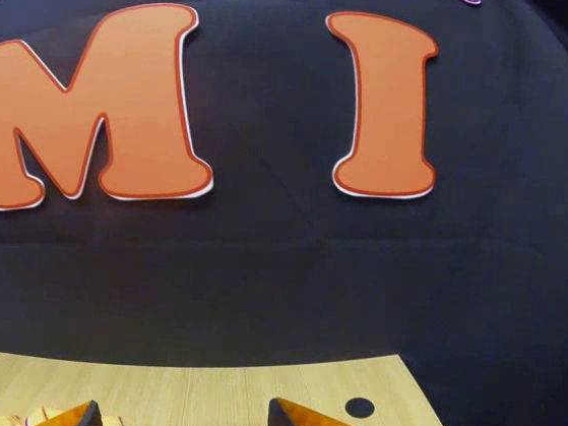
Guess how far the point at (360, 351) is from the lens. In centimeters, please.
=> ~60.0 centimeters.
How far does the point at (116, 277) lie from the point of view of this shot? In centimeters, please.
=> ~44.6 centimeters.
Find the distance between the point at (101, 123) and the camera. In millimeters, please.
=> ~360 millimeters.
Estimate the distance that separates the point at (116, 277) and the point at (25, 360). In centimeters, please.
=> ~36.2 centimeters.
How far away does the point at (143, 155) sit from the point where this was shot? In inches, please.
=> ~15.2 inches.
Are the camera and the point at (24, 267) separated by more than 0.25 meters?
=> Yes.
